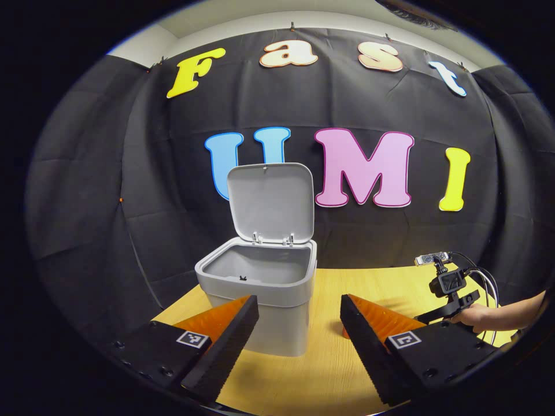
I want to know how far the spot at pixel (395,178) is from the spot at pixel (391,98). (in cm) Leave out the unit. 35.1
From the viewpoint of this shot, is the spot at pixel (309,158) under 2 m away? yes
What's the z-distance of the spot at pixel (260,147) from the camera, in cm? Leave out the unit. 62.6
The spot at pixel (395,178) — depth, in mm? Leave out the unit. 550
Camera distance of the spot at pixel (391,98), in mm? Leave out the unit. 459
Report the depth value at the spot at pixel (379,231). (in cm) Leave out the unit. 63.9
